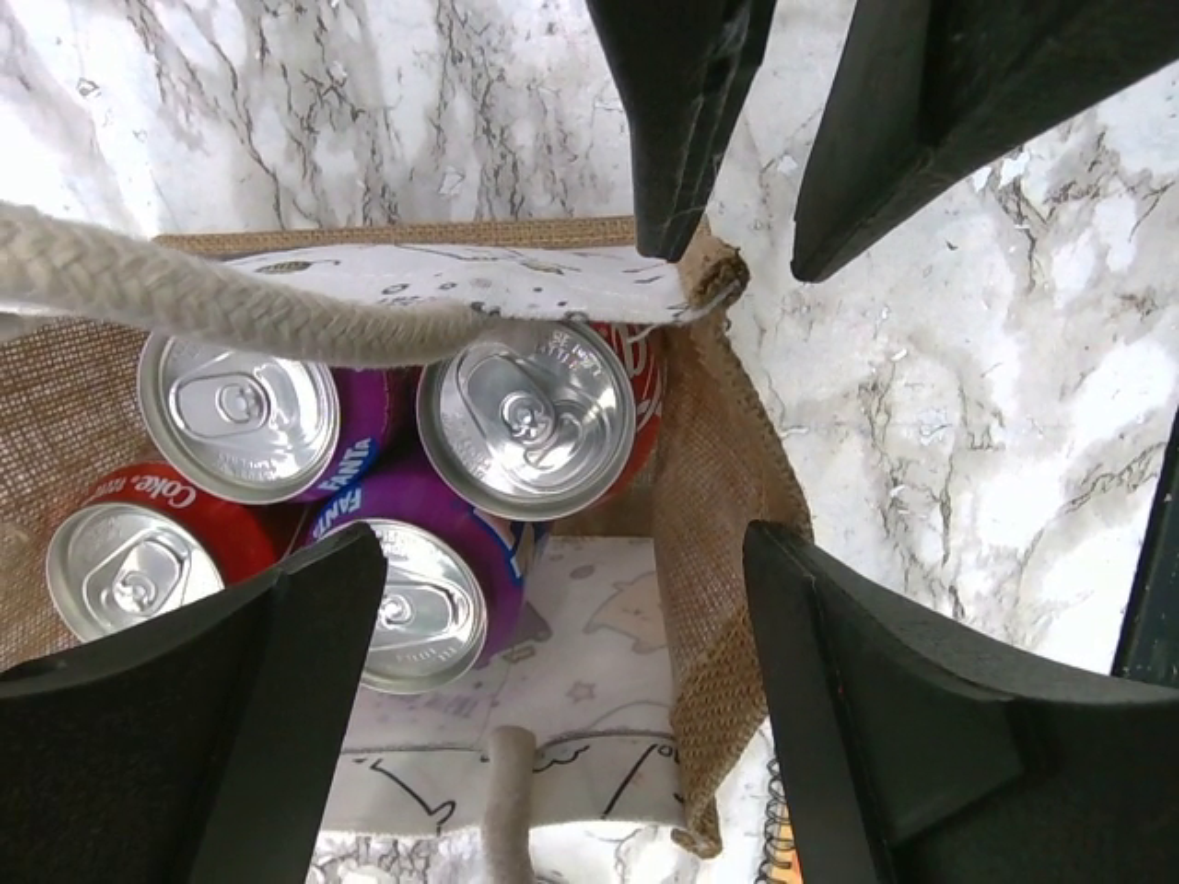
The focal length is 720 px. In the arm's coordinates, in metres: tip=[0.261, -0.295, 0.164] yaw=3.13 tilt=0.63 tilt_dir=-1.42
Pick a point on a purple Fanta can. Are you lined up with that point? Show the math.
Purple Fanta can: pixel (240, 415)
Where the gripper would land if lowered straight down: (581, 494)
Offset right in the picture ≈ -0.086 m
Offset up in the picture ≈ 0.019 m
Picture right, in the arm's axes = (cos(yaw), sin(yaw)) = (cos(3.13), sin(3.13)) = (-1.000, 0.012)
Picture up, in the arm's axes = (-sin(yaw), cos(yaw)) = (-0.012, -1.000)
Move = offset right × picture right + offset up × picture up = -0.086 × (-1.000, 0.012) + 0.019 × (-0.012, -1.000) = (0.086, -0.020) m
New position = tip + move = (0.261, -0.295) + (0.086, -0.020) = (0.347, -0.315) m
Distance to move = √(0.086² + (-0.020)²) = 0.088 m
Lined up (within 0.02 m)? 0.088 ≥ 0.02, so no
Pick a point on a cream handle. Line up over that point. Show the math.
Cream handle: pixel (223, 295)
Where the gripper would land if lowered straight down: (581, 494)
Offset right in the picture ≈ -0.030 m
Offset up in the picture ≈ 0.053 m
Picture right, in the arm's axes = (cos(yaw), sin(yaw)) = (cos(3.13), sin(3.13)) = (-1.000, 0.012)
Picture up, in the arm's axes = (-sin(yaw), cos(yaw)) = (-0.012, -1.000)
Move = offset right × picture right + offset up × picture up = -0.030 × (-1.000, 0.012) + 0.053 × (-0.012, -1.000) = (0.029, -0.053) m
New position = tip + move = (0.261, -0.295) + (0.029, -0.053) = (0.290, -0.348) m
Distance to move = √(0.029² + (-0.053)²) = 0.060 m
Lined up to begin with (within 0.02 m)? 0.060 ≥ 0.02, so no
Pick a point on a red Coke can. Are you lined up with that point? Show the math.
Red Coke can: pixel (129, 571)
Where the gripper would land if lowered straight down: (581, 494)
Offset right in the picture ≈ -0.127 m
Offset up in the picture ≈ -0.026 m
Picture right, in the arm's axes = (cos(yaw), sin(yaw)) = (cos(3.13), sin(3.13)) = (-1.000, 0.012)
Picture up, in the arm's axes = (-sin(yaw), cos(yaw)) = (-0.012, -1.000)
Move = offset right × picture right + offset up × picture up = -0.127 × (-1.000, 0.012) + (-0.026) × (-0.012, -1.000) = (0.127, 0.024) m
New position = tip + move = (0.261, -0.295) + (0.127, 0.024) = (0.388, -0.271) m
Distance to move = √(0.127² + 0.024²) = 0.129 m
Lined up (within 0.02 m)? 0.129 ≥ 0.02, so no
